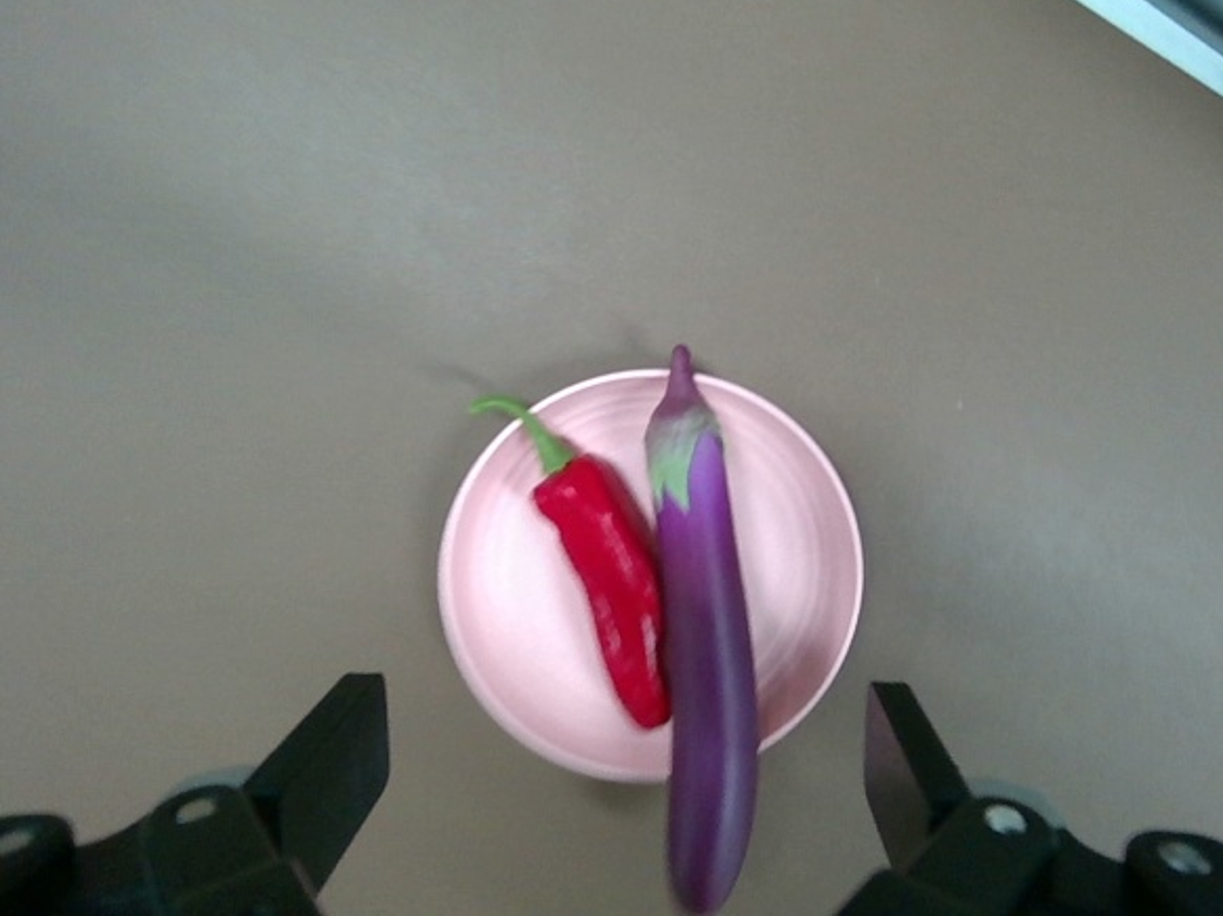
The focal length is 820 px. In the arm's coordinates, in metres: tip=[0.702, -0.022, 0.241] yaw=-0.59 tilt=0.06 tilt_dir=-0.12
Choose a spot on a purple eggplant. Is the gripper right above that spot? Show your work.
Purple eggplant: at (707, 641)
Spot straight below the gripper: (632, 531)
Gap right in the image: about 0.030 m
Gap up in the image: about -0.043 m
Image right, in the arm's axes = (cos(yaw), sin(yaw)) = (cos(-0.59), sin(-0.59)) = (0.831, -0.556)
Image up, in the arm's axes = (-sin(yaw), cos(yaw)) = (0.556, 0.831)
Move = gap right * image right + gap up * image up = 0.030 * (0.831, -0.556) + (-0.043) * (0.556, 0.831) = (0.001, -0.052) m
Target = tip + move = (0.702, -0.022) + (0.001, -0.052) = (0.703, -0.074) m
Length of the move = sqrt(0.001^2 + (-0.052)^2) = 0.052 m
Lined up (within 0.02 m)? 0.052 >= 0.02, so no
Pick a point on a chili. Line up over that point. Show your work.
Chili: at (581, 494)
Spot straight below the gripper: (632, 531)
Gap right in the image: about -0.023 m
Gap up in the image: about 0.018 m
Image right, in the arm's axes = (cos(yaw), sin(yaw)) = (cos(-0.59), sin(-0.59)) = (0.831, -0.556)
Image up, in the arm's axes = (-sin(yaw), cos(yaw)) = (0.556, 0.831)
Move = gap right * image right + gap up * image up = -0.023 * (0.831, -0.556) + 0.018 * (0.556, 0.831) = (-0.009, 0.028) m
Target = tip + move = (0.702, -0.022) + (-0.009, 0.028) = (0.693, 0.006) m
Length of the move = sqrt((-0.009)^2 + 0.028^2) = 0.029 m
Already lined up (within 0.02 m)? 0.029 >= 0.02, so no
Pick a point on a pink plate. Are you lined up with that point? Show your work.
Pink plate: at (511, 595)
Spot straight below the gripper: (632, 531)
Gap right in the image: about -0.060 m
Gap up in the image: about -0.036 m
Image right, in the arm's axes = (cos(yaw), sin(yaw)) = (cos(-0.59), sin(-0.59)) = (0.831, -0.556)
Image up, in the arm's axes = (-sin(yaw), cos(yaw)) = (0.556, 0.831)
Move = gap right * image right + gap up * image up = -0.060 * (0.831, -0.556) + (-0.036) * (0.556, 0.831) = (-0.070, 0.003) m
Target = tip + move = (0.702, -0.022) + (-0.070, 0.003) = (0.632, -0.019) m
Length of the move = sqrt((-0.070)^2 + 0.003^2) = 0.070 m
Lined up (within 0.02 m)? 0.070 >= 0.02, so no
